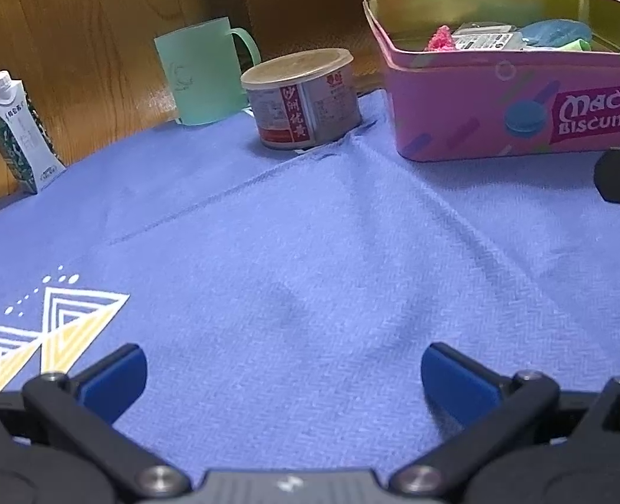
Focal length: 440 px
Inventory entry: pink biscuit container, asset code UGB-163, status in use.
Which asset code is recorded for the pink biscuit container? Asset code UGB-163
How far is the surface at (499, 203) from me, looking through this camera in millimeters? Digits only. 229
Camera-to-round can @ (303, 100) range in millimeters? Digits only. 298
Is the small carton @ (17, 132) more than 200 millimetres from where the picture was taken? yes
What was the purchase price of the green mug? The price of the green mug cannot be determined from the photograph.
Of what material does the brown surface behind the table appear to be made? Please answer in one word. Wood
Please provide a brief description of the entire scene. A blue cloth with a white and yellow triangular pattern covers a surface, and a dark gripper with blue pads is visible along the lower edge. Toward the back stand a carton, a pale green mug, a round can and an open pink container holding assorted items. A brown wall or panel is visible behind them.
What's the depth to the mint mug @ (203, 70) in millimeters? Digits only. 403
